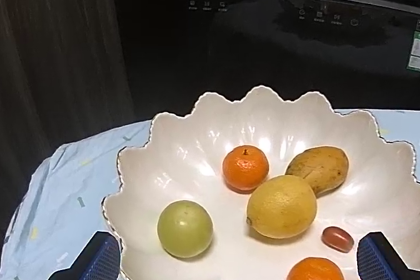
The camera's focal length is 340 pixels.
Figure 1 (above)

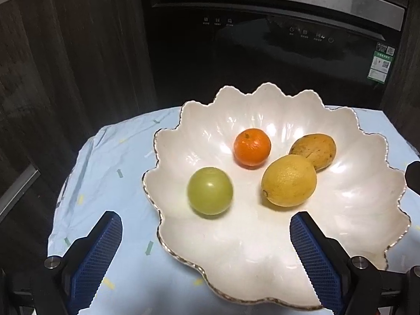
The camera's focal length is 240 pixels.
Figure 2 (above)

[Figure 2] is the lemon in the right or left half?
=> Right
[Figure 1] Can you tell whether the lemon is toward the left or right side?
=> Right
